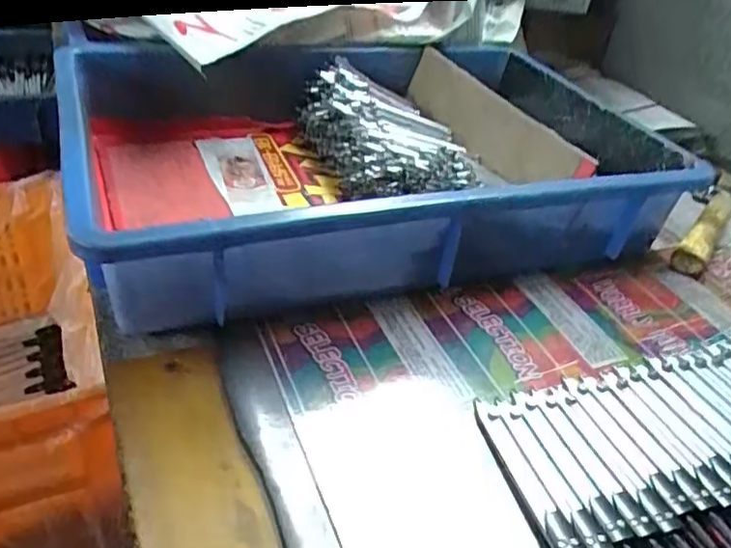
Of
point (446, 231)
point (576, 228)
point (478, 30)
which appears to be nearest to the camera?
point (446, 231)

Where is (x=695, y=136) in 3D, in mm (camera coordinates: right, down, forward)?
(331, -138, 632)

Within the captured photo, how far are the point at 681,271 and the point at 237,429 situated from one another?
35.3cm

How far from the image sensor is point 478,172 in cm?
41.7

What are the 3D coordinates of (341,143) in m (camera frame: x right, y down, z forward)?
(-0.020, -0.106, 0.511)

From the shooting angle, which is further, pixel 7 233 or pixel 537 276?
pixel 7 233

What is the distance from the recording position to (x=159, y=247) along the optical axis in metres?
0.32

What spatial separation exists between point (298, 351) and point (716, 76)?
0.54m

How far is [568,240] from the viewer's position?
44.4cm

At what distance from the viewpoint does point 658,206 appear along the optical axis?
0.45 metres

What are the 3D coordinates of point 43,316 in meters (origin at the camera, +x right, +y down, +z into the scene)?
(-0.394, 0.053, 0.774)

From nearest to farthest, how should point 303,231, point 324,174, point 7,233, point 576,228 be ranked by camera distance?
point 303,231 < point 576,228 < point 324,174 < point 7,233

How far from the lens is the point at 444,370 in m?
0.38

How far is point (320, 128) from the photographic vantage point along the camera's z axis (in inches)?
22.45

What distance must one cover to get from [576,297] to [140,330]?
288 millimetres

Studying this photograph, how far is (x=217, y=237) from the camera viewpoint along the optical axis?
32.3 centimetres

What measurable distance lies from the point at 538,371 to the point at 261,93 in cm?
33.0

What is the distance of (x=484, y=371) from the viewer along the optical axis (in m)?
0.37

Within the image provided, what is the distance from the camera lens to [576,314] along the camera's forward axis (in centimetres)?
42.9

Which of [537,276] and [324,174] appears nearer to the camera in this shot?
[537,276]

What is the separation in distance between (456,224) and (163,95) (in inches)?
12.18

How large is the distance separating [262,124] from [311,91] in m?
0.05

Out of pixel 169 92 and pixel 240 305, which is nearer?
pixel 240 305
